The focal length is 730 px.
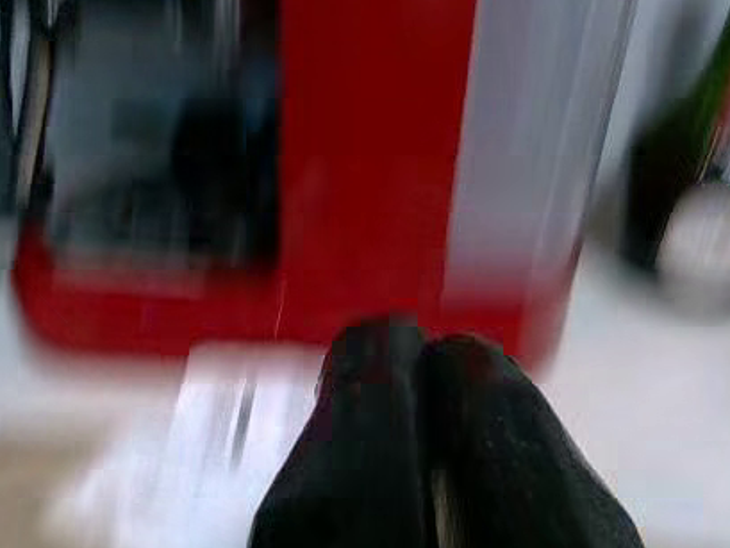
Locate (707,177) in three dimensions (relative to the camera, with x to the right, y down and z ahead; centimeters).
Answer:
(17.7, -4.9, 37.2)

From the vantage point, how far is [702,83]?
1.234 ft

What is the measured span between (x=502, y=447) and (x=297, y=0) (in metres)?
0.21

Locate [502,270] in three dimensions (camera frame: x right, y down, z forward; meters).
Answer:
(0.054, -0.001, 0.286)

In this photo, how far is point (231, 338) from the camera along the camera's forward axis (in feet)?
0.95

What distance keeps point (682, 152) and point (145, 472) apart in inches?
12.06

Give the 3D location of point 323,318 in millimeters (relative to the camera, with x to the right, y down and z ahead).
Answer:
(-16, 18, 285)

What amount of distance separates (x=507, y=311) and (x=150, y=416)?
14.5 cm

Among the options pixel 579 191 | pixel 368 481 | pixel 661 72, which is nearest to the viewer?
pixel 368 481

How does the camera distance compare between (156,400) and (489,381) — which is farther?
(156,400)

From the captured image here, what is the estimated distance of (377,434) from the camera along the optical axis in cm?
6.8

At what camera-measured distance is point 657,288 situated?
1.322 feet

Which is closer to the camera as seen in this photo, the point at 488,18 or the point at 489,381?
the point at 489,381

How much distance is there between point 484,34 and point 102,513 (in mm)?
198

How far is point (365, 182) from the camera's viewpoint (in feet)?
0.88

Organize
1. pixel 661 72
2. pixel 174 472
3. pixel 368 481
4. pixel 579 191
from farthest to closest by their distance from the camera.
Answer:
pixel 661 72 > pixel 579 191 > pixel 174 472 > pixel 368 481

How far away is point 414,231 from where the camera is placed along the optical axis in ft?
0.90

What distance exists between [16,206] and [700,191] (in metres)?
0.33

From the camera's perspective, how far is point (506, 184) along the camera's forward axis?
0.27 metres

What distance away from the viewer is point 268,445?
24.8cm

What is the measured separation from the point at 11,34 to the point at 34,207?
9.1 cm

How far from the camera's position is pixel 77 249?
31.6 cm

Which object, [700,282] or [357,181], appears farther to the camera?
[700,282]
